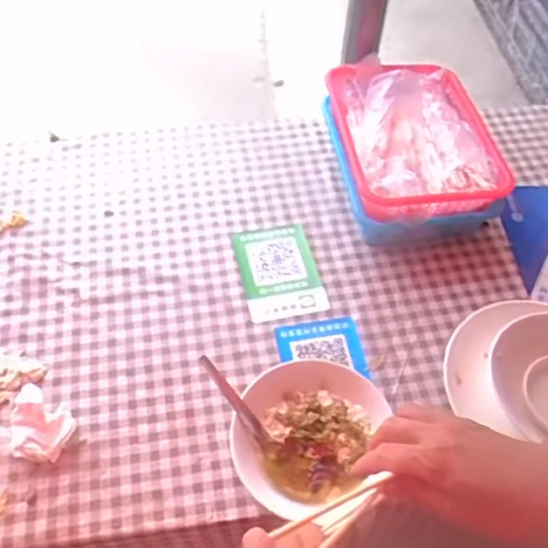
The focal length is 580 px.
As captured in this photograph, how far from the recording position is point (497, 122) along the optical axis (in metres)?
0.970

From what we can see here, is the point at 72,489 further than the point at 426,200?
No

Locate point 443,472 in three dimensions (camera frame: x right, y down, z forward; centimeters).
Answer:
(11.2, 13.1, 38.1)

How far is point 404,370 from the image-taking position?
2.252ft

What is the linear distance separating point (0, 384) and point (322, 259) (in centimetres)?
41.8

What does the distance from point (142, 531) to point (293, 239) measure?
40.2 cm

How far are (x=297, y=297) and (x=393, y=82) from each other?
32.5 cm

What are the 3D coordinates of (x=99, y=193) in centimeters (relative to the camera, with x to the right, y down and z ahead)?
(-24.8, -11.5, 81.9)

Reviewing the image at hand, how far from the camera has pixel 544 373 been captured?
0.647m

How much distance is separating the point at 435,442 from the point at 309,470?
0.702ft

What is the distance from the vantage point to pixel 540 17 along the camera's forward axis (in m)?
1.991

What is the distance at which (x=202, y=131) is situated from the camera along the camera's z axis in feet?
2.962

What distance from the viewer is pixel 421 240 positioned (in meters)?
0.801

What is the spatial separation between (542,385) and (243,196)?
0.454 meters

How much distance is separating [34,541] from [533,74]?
2.055 metres

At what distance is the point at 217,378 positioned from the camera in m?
0.588

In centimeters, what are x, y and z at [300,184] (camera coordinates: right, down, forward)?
(3.9, -13.1, 84.8)

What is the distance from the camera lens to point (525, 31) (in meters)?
2.101

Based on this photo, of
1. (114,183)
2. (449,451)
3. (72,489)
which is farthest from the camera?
(114,183)

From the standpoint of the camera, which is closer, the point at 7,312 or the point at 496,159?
the point at 7,312

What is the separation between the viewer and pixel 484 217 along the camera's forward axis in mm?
781

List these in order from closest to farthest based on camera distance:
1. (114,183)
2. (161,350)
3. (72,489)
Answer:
1. (72,489)
2. (161,350)
3. (114,183)

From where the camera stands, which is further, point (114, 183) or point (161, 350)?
point (114, 183)
